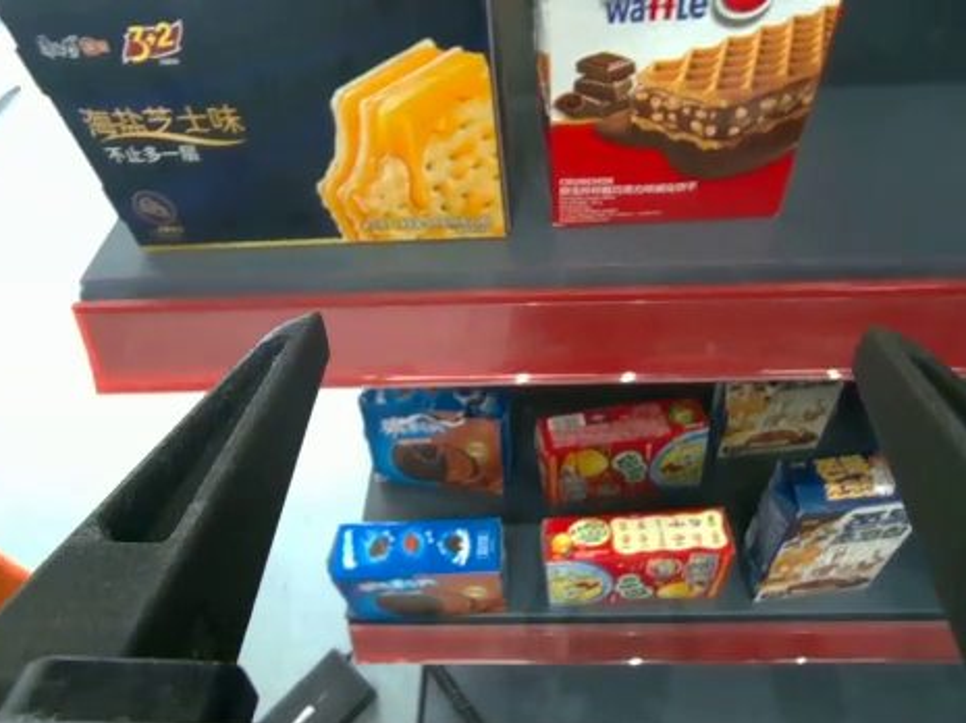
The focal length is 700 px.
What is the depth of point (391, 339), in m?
0.28
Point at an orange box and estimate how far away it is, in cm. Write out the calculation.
Pixel: (626, 557)
Edge pixels: (546, 563), (734, 551)
Apparent size = √((734 - 546)² + (563 - 551)²) = 188 px
Real size ≈ 14.3 cm
Depth = focal length · real size / apparent size = 700 · 14.3 / 188 = 53.2 cm
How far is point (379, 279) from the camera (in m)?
0.28
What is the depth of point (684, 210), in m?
0.28
